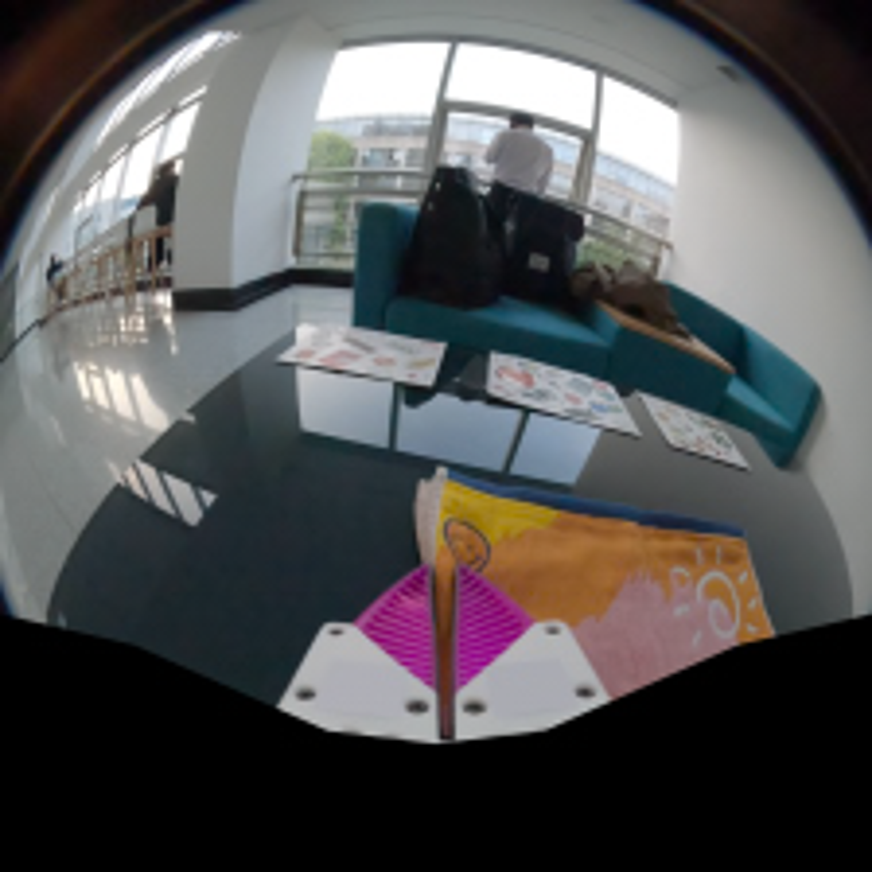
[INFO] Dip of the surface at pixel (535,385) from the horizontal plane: 2 deg
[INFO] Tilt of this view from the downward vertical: 54 deg
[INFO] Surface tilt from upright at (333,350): 90 deg
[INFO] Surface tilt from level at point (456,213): 81 deg
